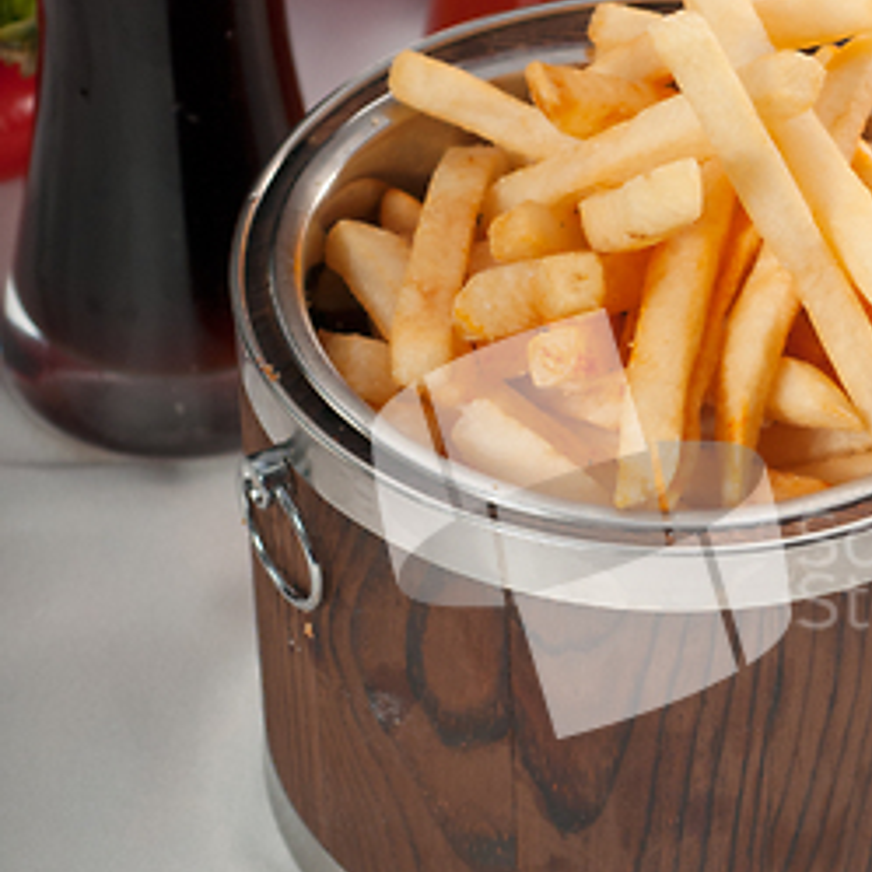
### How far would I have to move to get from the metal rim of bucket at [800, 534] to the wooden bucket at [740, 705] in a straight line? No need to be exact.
3 centimeters

